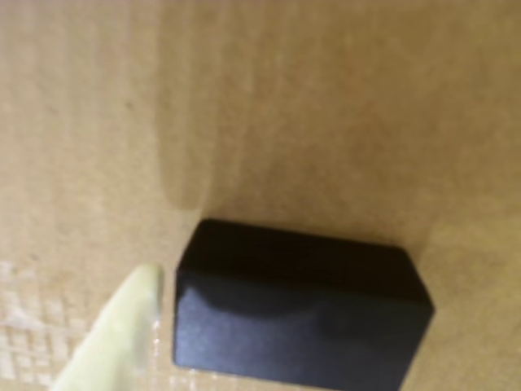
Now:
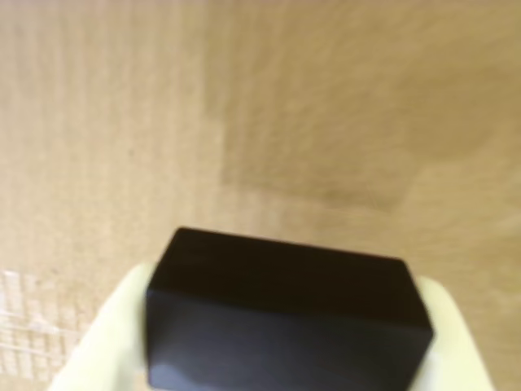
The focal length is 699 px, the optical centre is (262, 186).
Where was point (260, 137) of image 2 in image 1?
[305, 84]
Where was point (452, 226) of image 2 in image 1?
out of view
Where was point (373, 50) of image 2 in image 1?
out of view
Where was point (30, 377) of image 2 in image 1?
[12, 377]
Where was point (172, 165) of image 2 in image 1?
[184, 123]
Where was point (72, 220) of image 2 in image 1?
[52, 194]
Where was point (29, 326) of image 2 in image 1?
[7, 320]
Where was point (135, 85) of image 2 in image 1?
[131, 13]
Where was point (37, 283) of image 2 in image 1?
[13, 270]
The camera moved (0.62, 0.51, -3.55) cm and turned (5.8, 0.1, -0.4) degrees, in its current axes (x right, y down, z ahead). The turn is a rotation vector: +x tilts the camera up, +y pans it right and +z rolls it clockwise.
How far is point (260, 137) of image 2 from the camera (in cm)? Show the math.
Same point in image 1: (305, 84)
Lens distortion: small
Without the rotation = (305, 84) rotated by (-5.8, -0.1, 0.4) degrees = (304, 156)
Disparity in x = 304 - 260 = 44 px
Pixels from centre = 304 - 262 = 42 px
Depth = (focal length * move right - pixels from centre * move ahead) / disparity = (699 * 0.62 - 42 * (-3.55)) / 44 = (433.38 - (-149.1)) / 44 = 582.48 / 44 = 13.2 cm
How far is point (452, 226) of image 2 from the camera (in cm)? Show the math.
Same point in image 1: out of view, so can't triangulate
Estimated depth ≈ 13.8 cm
